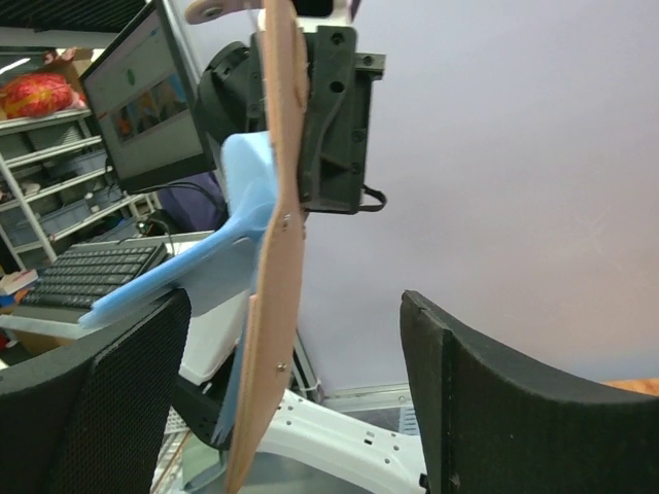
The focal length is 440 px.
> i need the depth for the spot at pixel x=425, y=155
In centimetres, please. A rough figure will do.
64
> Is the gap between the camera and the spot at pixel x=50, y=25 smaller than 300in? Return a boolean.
True
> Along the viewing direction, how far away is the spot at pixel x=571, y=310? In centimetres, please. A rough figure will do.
68
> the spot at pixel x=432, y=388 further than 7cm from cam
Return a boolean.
True
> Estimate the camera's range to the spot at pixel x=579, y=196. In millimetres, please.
619
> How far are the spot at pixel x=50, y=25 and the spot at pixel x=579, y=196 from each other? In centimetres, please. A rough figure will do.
519
